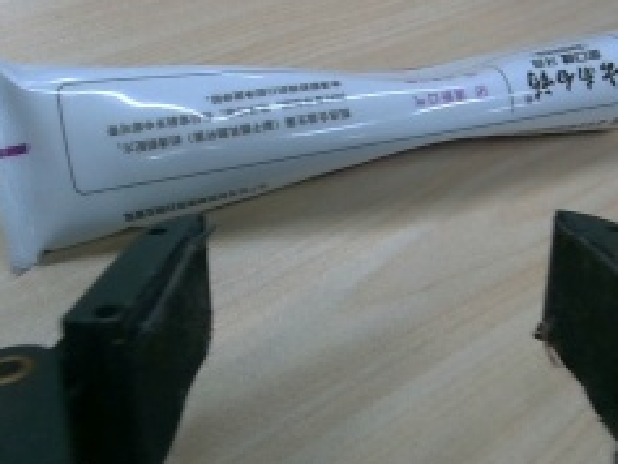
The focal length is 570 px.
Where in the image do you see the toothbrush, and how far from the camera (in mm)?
not in the image
Point to a tube.
x=306, y=118
